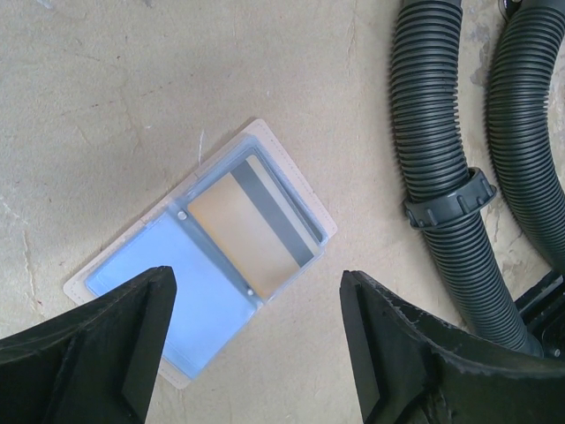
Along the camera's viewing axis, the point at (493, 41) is 36.3 centimetres out.
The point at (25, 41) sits 19.5 centimetres from the camera.
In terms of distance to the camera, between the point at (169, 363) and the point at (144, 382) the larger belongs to the point at (169, 363).
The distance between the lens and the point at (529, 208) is 37.6 centimetres.
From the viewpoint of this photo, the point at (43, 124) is 20.3 centimetres away.
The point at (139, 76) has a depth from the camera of 22.3 centimetres.
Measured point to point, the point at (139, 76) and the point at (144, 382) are 17.6 centimetres apart.
